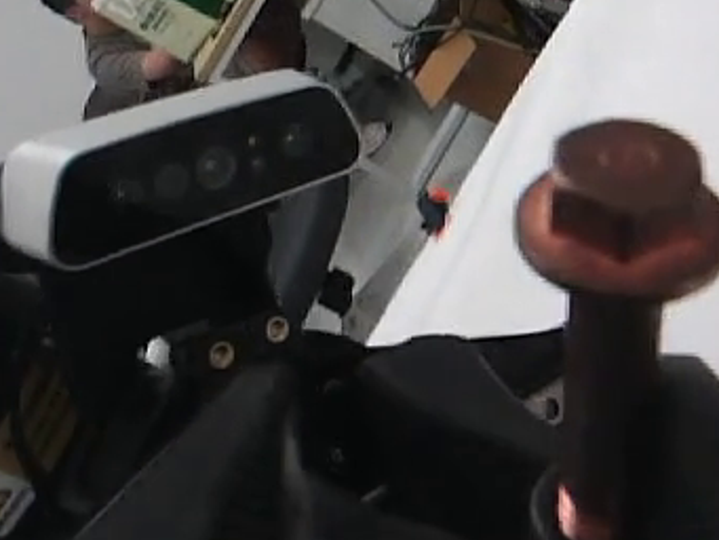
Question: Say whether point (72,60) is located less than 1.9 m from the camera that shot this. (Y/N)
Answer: N.

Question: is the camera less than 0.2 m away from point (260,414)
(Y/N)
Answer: Y.

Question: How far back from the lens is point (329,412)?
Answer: Around 0.165 m.

